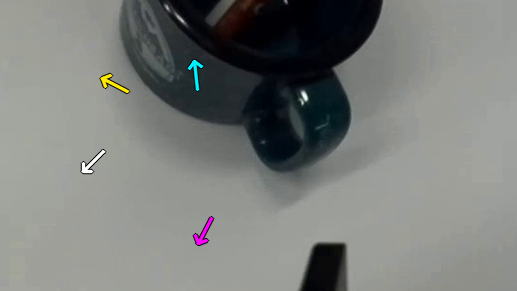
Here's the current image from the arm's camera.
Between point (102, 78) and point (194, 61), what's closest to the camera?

point (194, 61)

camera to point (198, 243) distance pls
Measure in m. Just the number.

0.359

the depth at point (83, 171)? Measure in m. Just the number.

0.353

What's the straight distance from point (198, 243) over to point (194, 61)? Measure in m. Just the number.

0.098

